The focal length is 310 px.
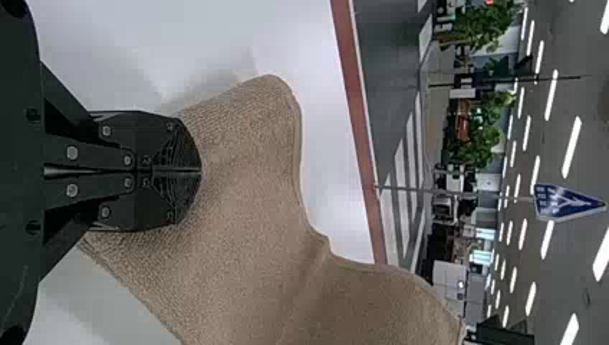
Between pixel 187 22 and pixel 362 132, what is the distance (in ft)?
9.04

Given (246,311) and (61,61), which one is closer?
(61,61)

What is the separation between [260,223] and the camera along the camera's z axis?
11.02 inches

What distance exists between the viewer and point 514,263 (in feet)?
23.44

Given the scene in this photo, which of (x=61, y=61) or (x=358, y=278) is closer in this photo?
(x=61, y=61)

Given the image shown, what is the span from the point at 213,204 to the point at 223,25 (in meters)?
0.15

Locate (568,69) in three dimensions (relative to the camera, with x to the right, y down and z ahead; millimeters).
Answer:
(4653, -1793, 5439)

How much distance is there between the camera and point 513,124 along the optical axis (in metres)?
7.12

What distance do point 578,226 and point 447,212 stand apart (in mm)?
2929

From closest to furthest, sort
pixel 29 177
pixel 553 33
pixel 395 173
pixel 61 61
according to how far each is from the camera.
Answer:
pixel 29 177 < pixel 61 61 < pixel 395 173 < pixel 553 33

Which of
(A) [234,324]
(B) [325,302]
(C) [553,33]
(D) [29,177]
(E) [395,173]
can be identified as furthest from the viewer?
(C) [553,33]

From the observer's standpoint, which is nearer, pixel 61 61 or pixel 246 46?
pixel 61 61

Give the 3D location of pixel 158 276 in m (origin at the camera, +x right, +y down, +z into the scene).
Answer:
(-0.097, 0.070, 0.206)

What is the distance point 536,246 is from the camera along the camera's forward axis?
20.475 feet

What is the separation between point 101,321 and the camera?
0.21 meters

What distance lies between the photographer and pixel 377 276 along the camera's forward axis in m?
0.34

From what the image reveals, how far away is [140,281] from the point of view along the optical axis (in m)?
0.20

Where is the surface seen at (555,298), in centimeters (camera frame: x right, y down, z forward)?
(425.7, 216.1, 523.3)

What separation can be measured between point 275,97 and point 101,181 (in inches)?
6.01

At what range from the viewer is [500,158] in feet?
23.96

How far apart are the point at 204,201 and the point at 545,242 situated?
7.43 meters

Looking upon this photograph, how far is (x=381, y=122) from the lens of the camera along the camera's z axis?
350.5 cm

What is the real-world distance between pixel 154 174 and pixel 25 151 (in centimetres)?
6.7
